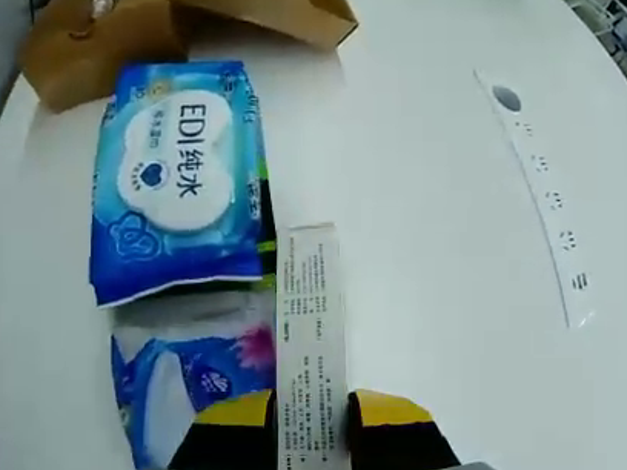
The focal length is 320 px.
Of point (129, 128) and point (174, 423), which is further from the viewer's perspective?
point (129, 128)

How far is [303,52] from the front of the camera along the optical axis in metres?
0.280

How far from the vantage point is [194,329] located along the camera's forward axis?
0.152 m

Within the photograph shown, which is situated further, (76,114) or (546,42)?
(546,42)

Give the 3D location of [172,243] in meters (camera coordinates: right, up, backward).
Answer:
(-0.077, -0.004, -0.165)

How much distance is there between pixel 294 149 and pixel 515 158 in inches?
8.37

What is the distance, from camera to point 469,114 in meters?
0.277

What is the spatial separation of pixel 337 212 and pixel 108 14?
240mm

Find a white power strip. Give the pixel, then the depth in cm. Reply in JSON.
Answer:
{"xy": [540, 195], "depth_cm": 25.6}

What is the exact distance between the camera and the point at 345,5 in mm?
252

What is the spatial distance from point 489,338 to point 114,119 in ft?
1.050

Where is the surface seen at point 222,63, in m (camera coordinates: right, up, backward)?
(-0.070, 0.132, -0.217)

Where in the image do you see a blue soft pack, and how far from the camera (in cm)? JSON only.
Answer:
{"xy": [197, 380], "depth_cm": 13.2}

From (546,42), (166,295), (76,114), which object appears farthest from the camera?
(546,42)

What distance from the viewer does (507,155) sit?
26.6 centimetres

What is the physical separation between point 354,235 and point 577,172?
0.289 metres

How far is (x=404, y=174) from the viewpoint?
0.244 meters

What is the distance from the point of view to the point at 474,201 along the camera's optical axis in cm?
24.3

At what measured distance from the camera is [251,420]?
0.084m
